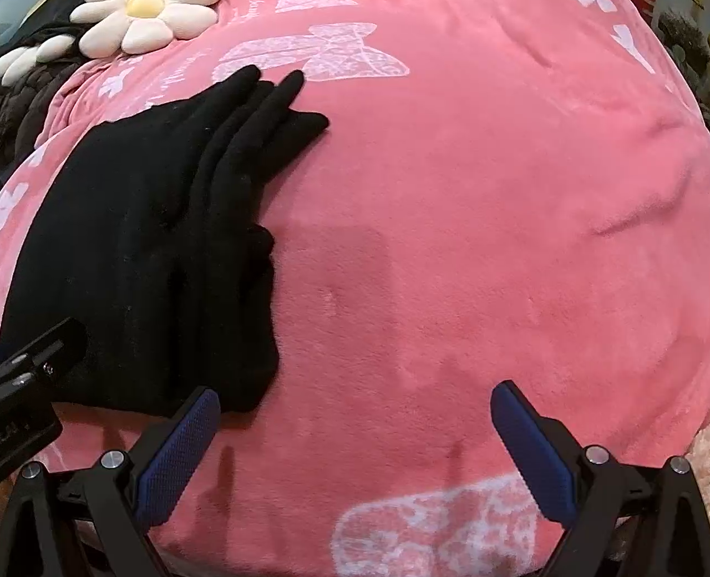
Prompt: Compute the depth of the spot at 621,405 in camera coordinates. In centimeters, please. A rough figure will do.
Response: 14 cm

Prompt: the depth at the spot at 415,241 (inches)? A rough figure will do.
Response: 7 in

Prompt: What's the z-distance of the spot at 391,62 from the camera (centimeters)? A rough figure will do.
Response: 30 cm

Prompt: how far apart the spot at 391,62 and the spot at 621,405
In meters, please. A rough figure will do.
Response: 0.35 m

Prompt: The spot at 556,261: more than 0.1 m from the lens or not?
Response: Yes

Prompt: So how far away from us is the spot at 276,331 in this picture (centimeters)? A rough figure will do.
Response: 17 cm

